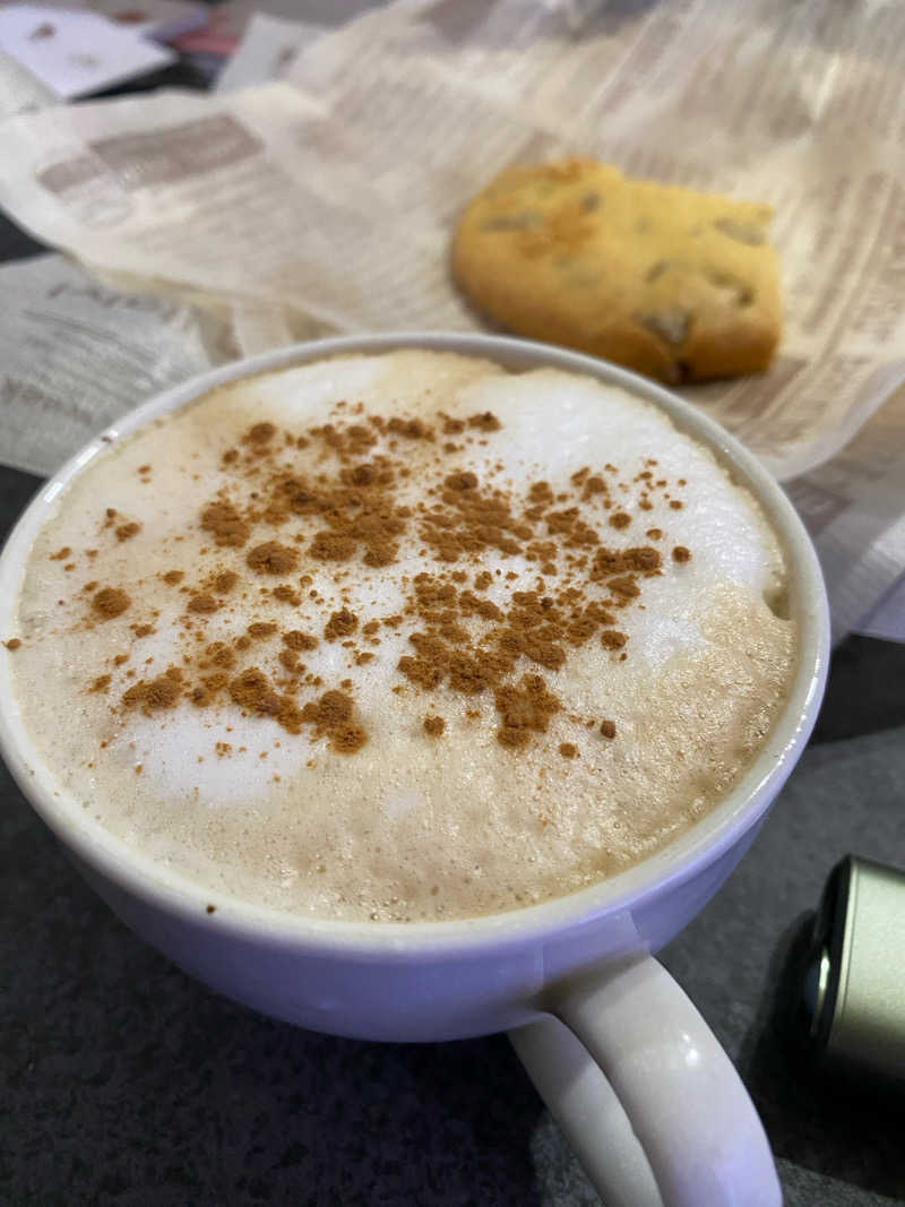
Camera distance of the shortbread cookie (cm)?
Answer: 26.6 centimeters
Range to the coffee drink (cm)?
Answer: 16.2 centimeters
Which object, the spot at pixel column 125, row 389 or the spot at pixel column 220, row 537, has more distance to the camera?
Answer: the spot at pixel column 125, row 389
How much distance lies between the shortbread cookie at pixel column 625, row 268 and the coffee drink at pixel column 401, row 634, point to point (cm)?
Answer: 13.0 centimeters
